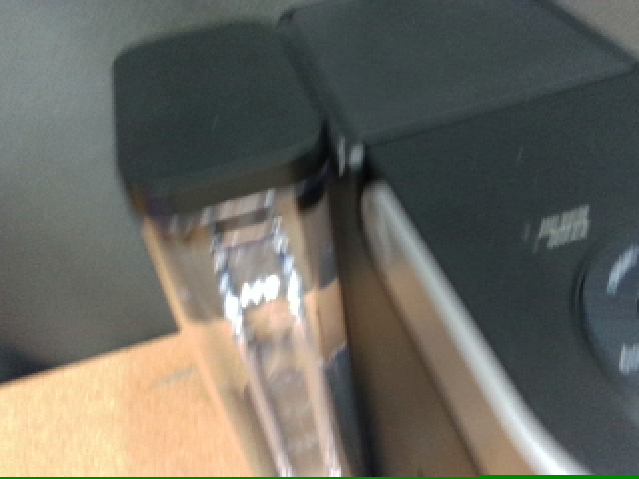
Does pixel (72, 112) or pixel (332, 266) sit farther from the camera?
pixel (72, 112)
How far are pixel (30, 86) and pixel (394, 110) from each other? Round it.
11 in
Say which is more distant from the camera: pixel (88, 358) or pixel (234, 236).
pixel (88, 358)
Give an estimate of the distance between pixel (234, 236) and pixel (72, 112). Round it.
10 in
